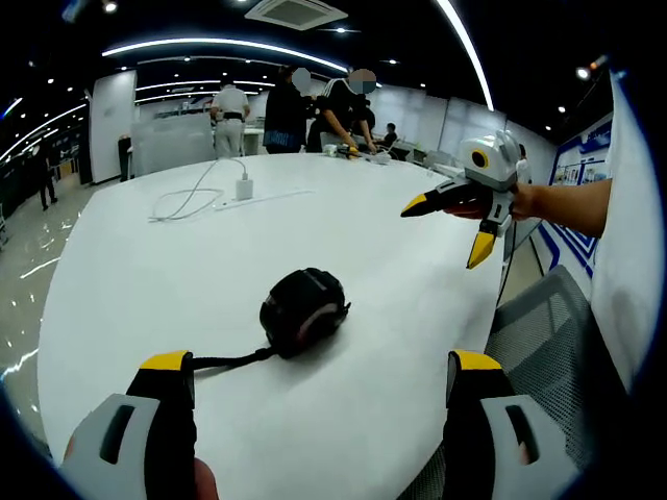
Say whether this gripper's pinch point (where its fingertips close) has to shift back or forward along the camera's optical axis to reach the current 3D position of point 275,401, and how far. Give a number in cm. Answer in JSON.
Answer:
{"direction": "forward", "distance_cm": 5.4}

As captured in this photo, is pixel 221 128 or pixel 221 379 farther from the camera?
pixel 221 128

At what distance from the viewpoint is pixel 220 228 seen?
402 millimetres

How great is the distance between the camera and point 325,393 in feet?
0.607

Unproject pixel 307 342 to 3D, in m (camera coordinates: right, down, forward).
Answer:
(-0.020, 0.089, 0.211)

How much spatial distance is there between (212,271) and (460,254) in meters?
0.521

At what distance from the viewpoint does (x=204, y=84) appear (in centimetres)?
395.9

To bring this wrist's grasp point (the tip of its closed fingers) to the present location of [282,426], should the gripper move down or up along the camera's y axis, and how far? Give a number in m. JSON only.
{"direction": "down", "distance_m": 0.096}

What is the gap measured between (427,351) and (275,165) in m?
0.911

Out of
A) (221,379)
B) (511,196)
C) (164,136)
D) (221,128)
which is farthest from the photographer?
(221,128)

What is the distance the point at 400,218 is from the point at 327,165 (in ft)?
1.971

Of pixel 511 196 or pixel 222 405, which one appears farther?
pixel 511 196

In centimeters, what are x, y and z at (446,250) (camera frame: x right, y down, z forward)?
(28.2, -0.8, 46.9)

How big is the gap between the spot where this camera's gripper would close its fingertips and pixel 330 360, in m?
0.116

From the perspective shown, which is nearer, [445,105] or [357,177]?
[357,177]

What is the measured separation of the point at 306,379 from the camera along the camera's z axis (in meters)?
0.195

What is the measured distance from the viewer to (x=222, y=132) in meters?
2.227

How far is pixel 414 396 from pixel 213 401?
0.669ft

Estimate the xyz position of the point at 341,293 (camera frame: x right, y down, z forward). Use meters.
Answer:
(0.013, 0.038, 0.211)

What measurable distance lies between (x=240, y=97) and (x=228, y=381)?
2996mm

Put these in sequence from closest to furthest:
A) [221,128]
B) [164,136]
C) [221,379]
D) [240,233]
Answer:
[221,379] < [240,233] < [164,136] < [221,128]

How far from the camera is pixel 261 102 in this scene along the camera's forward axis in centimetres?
556.3

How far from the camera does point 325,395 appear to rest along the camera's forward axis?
0.601ft

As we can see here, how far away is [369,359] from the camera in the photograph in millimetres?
224

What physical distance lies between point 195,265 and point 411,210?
1.101 ft

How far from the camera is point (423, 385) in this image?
19.7 centimetres

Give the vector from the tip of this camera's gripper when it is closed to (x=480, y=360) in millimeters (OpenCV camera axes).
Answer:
(73, -5, -35)
